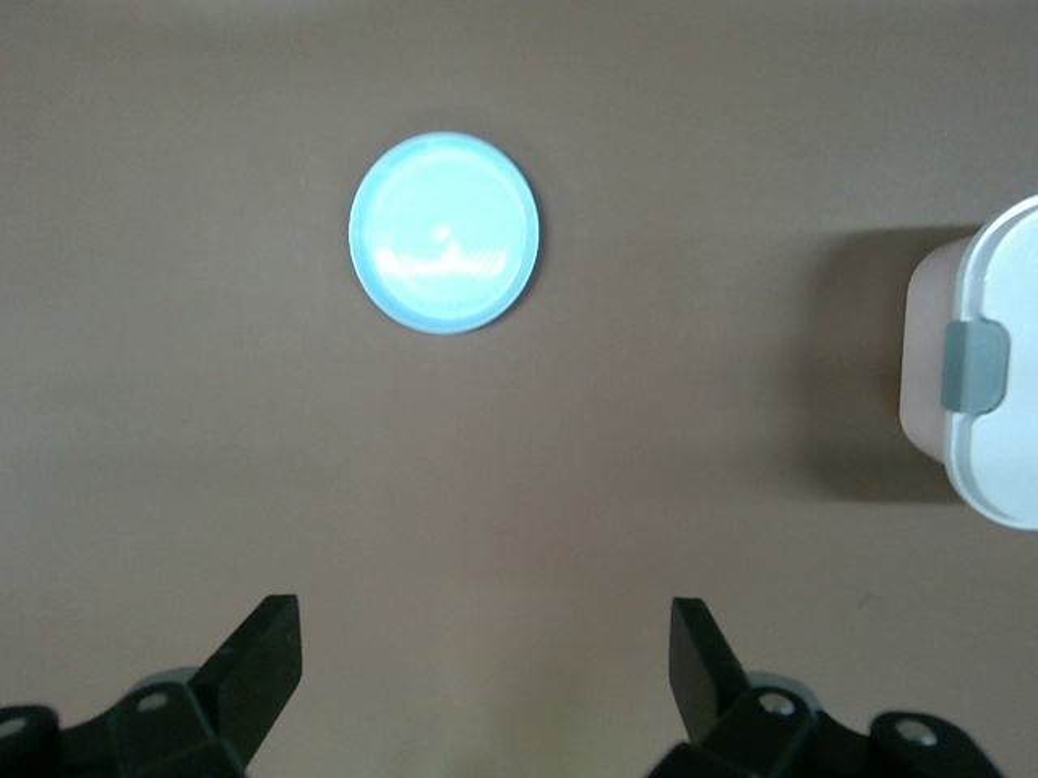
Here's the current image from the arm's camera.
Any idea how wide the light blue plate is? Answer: About 0.184 m.
